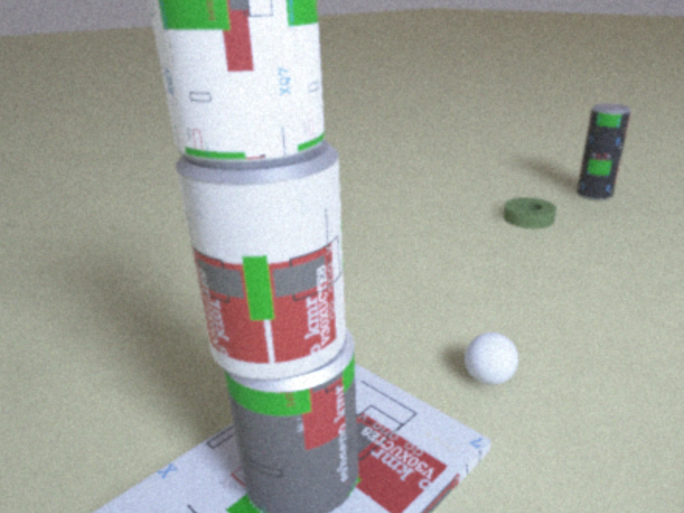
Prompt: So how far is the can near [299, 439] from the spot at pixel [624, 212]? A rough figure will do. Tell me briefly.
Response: About 66 cm, straight-line.

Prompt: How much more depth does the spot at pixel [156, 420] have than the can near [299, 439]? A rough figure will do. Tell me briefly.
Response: Approximately 13 cm.

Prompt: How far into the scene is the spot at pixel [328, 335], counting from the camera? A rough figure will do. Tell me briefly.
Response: Around 27 cm.

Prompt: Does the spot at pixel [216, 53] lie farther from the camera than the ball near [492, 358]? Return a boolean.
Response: false

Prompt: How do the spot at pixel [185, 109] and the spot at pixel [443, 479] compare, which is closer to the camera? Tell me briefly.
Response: Looks like the spot at pixel [185, 109].

